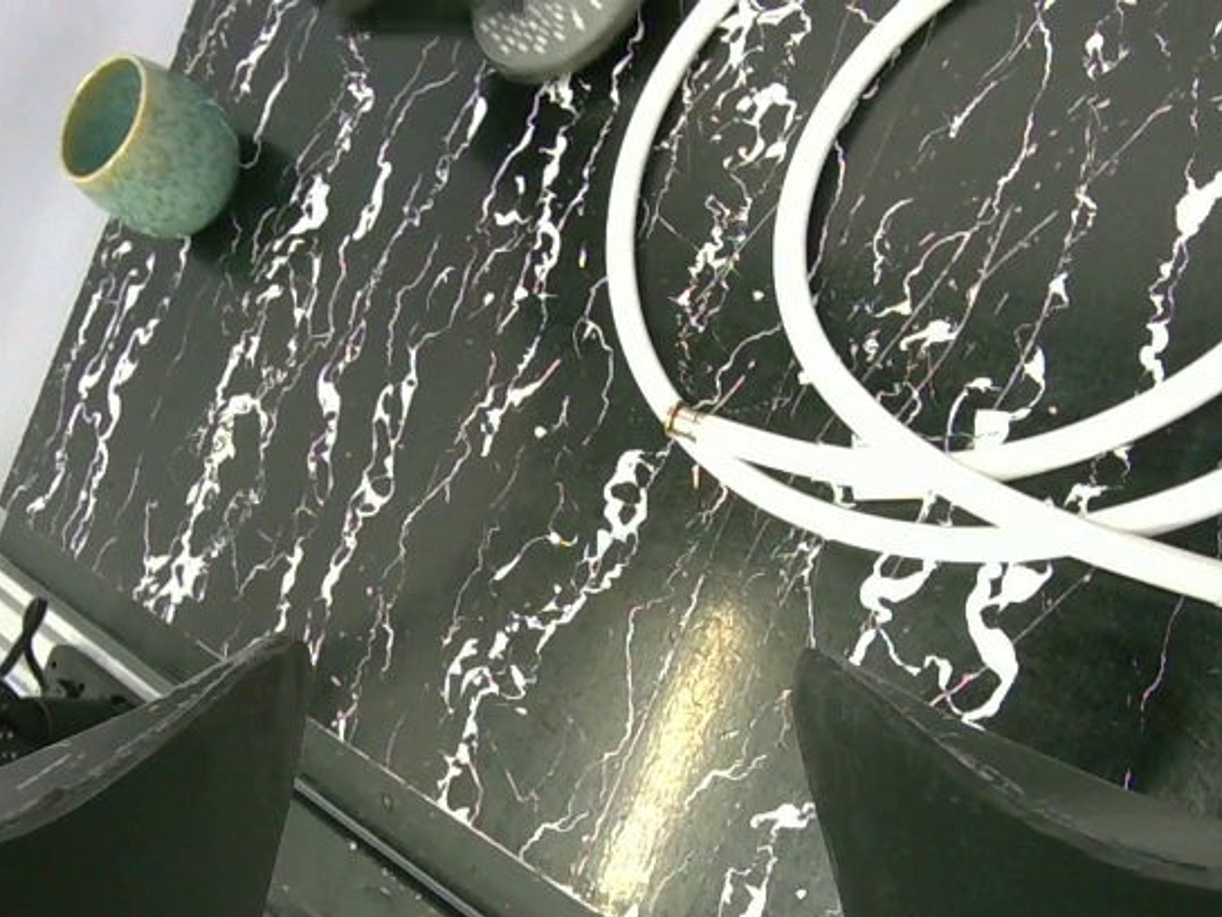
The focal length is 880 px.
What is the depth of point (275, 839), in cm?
13.8
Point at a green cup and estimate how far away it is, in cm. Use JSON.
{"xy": [149, 144], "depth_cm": 55.8}
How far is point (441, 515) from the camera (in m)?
0.479
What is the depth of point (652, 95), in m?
0.446
